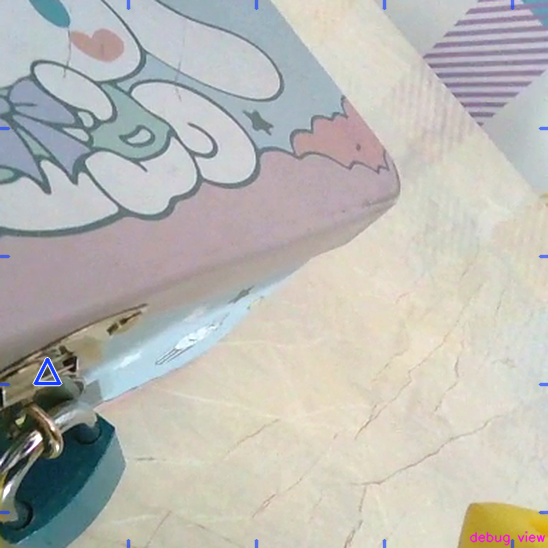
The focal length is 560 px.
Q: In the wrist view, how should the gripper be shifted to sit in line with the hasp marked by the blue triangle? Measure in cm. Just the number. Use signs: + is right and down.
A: [-2.4, -3.5]
